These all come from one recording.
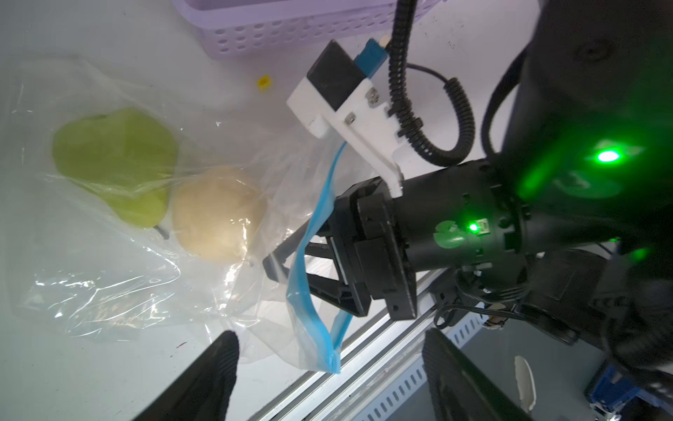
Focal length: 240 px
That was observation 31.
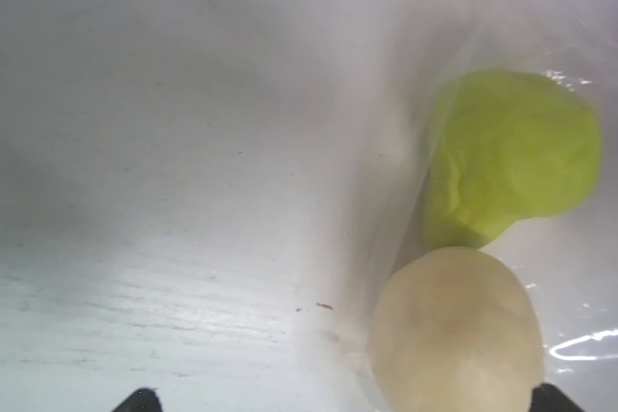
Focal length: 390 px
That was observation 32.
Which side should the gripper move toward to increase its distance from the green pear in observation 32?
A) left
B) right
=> A)
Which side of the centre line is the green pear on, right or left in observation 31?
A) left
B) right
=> A)
